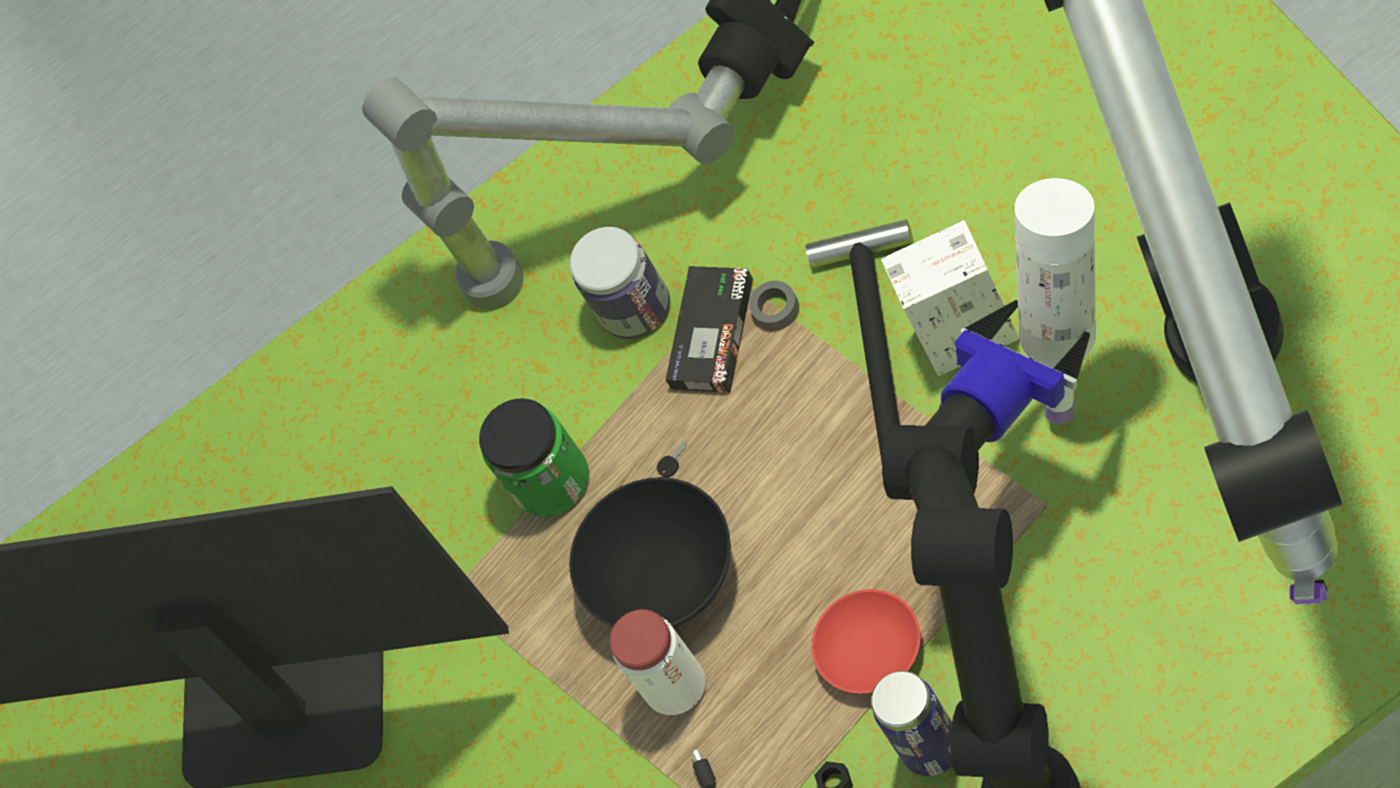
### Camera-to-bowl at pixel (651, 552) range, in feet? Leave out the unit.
14

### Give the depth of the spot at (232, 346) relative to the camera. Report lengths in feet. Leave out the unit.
18

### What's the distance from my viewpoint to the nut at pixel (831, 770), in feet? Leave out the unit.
13

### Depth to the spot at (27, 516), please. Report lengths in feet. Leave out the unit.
18

